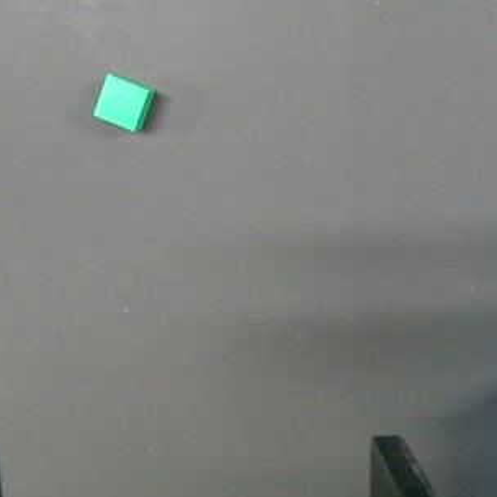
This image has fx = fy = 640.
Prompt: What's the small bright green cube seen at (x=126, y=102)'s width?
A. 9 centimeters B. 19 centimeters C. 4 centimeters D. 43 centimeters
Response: C. 4 centimeters

